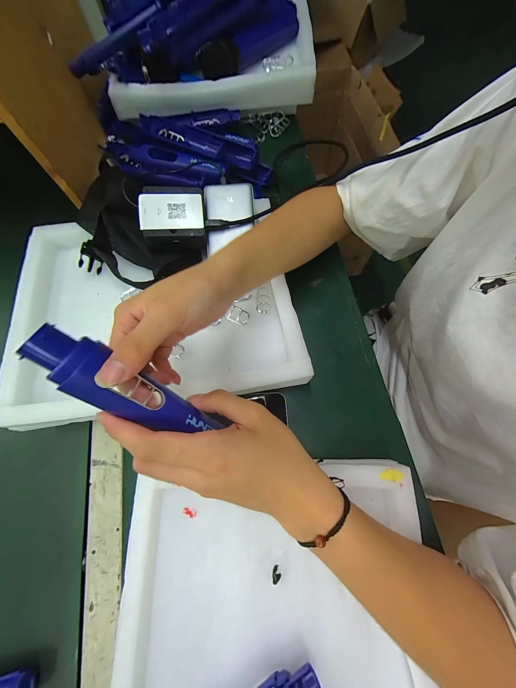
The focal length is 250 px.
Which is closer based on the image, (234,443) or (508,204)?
(234,443)

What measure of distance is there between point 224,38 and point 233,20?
0.028m

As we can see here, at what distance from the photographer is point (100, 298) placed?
356 mm

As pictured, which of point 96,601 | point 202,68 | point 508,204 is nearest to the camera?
point 508,204

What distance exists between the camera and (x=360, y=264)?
823 millimetres

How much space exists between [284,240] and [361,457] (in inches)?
10.73

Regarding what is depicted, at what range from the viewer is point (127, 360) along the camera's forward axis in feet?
0.537

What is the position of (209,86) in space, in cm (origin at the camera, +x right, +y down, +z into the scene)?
(-8.4, -44.2, 43.2)

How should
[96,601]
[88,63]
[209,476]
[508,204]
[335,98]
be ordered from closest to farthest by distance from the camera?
[209,476]
[508,204]
[96,601]
[88,63]
[335,98]

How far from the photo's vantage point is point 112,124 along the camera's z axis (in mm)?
520

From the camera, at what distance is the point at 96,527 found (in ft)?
0.962

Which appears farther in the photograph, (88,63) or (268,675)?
(88,63)

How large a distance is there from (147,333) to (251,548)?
25.2 centimetres

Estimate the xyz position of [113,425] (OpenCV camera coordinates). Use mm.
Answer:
(-102, 57, 177)

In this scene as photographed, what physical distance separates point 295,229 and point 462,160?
0.513 feet

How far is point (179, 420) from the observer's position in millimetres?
205

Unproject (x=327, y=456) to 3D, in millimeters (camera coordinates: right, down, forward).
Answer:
(85, 138, 307)

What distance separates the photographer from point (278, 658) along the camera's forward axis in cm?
23.4

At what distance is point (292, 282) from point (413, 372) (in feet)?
0.900

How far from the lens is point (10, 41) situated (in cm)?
32.3

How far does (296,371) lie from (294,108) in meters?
0.525

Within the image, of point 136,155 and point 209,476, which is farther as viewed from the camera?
point 136,155

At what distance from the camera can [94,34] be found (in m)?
0.532
